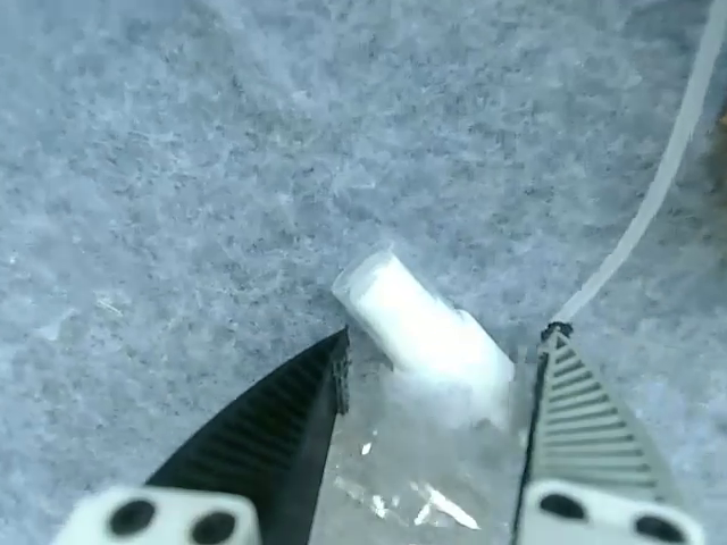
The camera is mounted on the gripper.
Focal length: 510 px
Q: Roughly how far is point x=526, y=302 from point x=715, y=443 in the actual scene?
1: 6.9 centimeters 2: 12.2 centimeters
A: 1
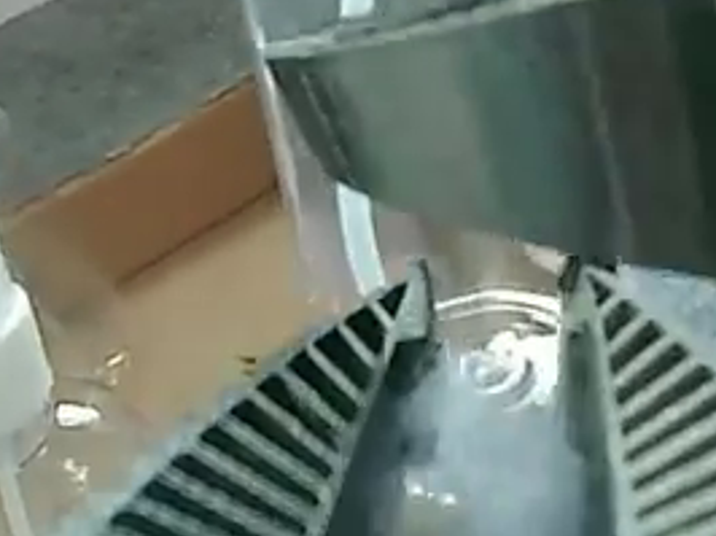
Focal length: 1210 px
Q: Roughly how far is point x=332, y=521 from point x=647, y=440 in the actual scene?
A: 2.7 centimeters
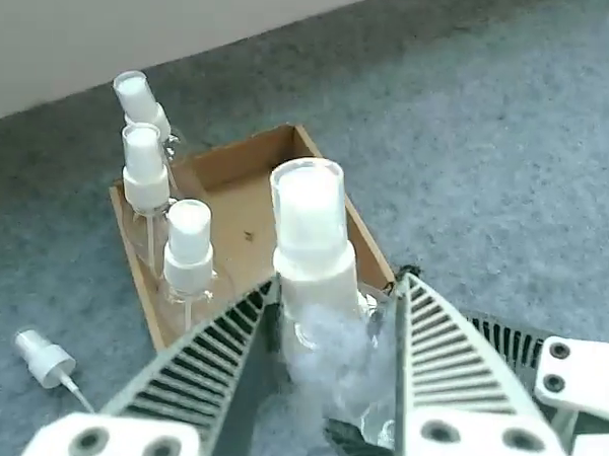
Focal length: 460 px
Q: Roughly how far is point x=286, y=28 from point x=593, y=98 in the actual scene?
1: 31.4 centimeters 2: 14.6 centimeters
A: 1
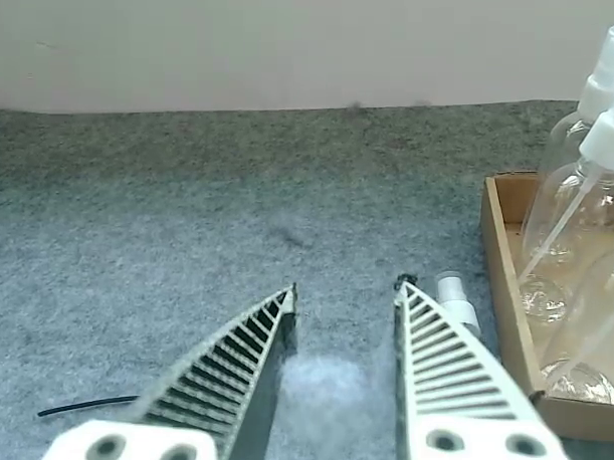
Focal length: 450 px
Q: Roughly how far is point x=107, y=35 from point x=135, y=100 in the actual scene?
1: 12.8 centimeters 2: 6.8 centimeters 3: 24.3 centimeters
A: 2
